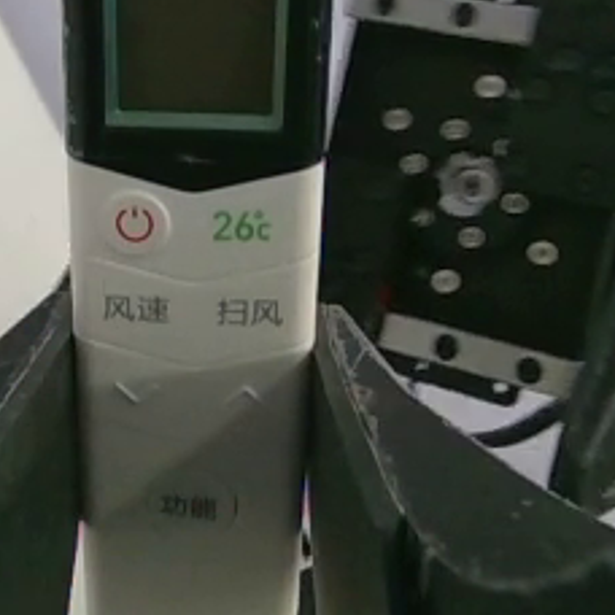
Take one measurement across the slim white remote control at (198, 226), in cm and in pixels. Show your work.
Physical size ≈ 2.8 cm
Edges: (74, 226), (319, 226)
Apparent size = 319 − 74 = 245 px
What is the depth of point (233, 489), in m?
0.135
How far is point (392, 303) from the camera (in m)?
0.263
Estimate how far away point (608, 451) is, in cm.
18.7
